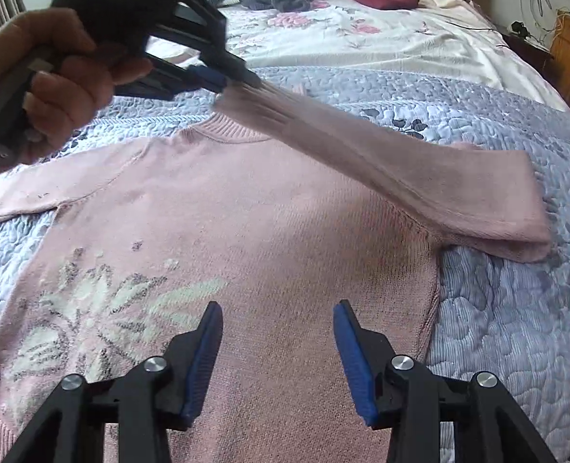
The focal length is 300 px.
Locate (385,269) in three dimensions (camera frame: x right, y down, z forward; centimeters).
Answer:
(8.0, 3.0, 22.6)

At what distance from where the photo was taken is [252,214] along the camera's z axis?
0.292 metres

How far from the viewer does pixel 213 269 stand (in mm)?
254

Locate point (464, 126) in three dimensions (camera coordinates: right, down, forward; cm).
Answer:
(24.2, -14.0, 32.5)

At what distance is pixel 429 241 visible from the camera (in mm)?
232

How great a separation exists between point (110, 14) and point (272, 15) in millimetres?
908

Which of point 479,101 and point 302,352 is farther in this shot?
point 479,101

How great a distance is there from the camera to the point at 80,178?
37.6 cm

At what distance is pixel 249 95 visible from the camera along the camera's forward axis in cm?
21.9

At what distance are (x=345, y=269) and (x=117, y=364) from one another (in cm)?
20.7

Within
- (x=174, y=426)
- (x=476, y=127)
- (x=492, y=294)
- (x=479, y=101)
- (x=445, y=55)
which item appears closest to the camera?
(x=174, y=426)

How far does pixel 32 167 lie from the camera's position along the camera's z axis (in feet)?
1.357

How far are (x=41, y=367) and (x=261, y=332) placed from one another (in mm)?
230

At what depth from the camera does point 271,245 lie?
26.2 cm

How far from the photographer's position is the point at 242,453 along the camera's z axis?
157 millimetres

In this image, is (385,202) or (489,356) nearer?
(489,356)

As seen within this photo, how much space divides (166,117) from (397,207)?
43.4cm

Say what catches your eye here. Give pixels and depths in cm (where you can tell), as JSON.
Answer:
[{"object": "pink sweater", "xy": [259, 221], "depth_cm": 28.3}, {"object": "quilt", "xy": [542, 313]}]
